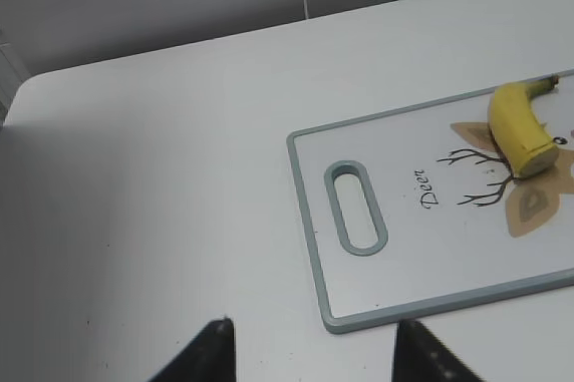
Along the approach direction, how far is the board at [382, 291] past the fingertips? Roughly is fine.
23cm
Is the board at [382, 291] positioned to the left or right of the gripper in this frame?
right
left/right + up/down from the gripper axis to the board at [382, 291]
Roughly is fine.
5cm right; 10cm down
